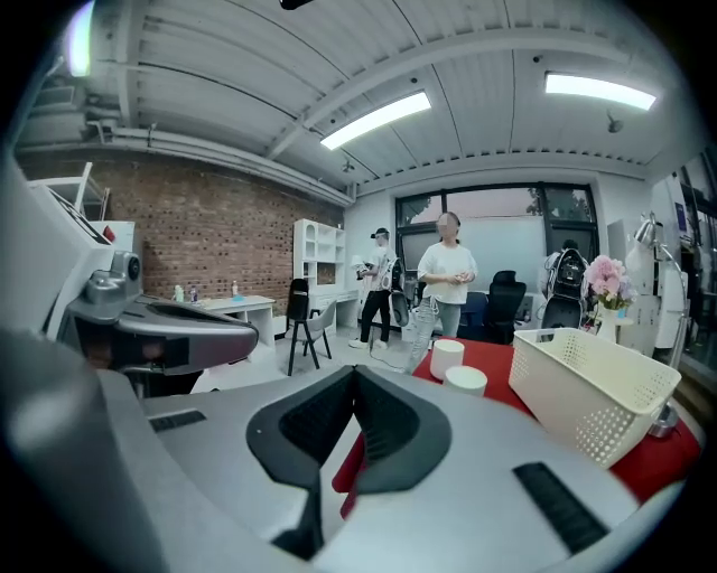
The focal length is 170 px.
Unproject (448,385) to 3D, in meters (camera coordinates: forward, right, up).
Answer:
(0.260, 0.164, -0.186)

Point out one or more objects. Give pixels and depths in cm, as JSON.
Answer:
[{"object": "cups", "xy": [448, 356], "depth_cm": 38.2}]

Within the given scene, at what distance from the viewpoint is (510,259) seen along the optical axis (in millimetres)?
2102

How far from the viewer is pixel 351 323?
3.23m

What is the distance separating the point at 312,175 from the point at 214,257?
222.5cm

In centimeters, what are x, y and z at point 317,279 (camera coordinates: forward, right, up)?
(310.5, -76.6, 7.8)

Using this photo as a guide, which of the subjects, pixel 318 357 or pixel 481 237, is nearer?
pixel 318 357

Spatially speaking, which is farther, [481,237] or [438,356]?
[481,237]

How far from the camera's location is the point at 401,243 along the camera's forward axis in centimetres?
326.1

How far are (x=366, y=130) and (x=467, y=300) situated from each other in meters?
2.51

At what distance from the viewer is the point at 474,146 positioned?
1.72 metres

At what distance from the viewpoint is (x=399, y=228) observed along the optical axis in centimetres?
320.3

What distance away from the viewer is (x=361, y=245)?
3.39m

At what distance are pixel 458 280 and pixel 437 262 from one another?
0.765ft

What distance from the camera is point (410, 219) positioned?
3122mm

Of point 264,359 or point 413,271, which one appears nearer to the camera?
point 264,359

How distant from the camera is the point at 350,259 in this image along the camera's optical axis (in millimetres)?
3548

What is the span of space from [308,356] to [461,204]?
338.7cm
